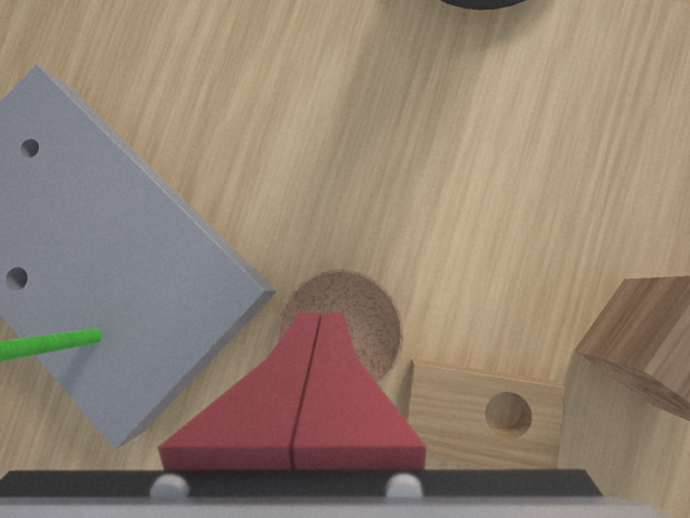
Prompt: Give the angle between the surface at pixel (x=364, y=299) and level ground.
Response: About 0°

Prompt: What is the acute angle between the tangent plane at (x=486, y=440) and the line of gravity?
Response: About 90°

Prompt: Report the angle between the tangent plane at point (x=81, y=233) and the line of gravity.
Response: About 90°

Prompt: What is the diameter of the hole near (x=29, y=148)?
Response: About 9 millimeters

